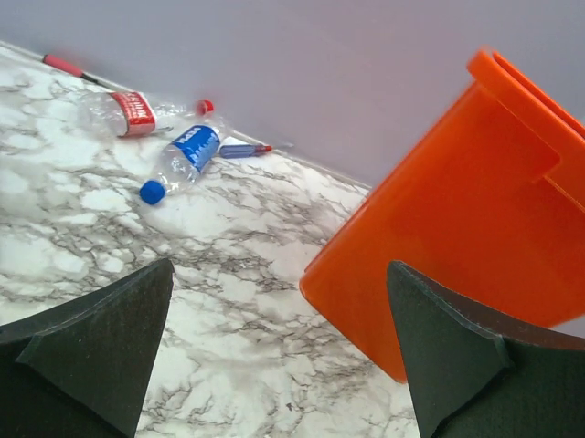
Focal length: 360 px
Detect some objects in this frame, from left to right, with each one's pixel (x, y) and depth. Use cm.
- red screwdriver: [52, 60]; 57.4 cm
- clear plastic bottle: [120, 114]; 51.6 cm
- clear plastic bottle: [180, 163]; 53.7 cm
- blue screwdriver: [230, 151]; 66.3 cm
- orange plastic bin: [489, 205]; 35.4 cm

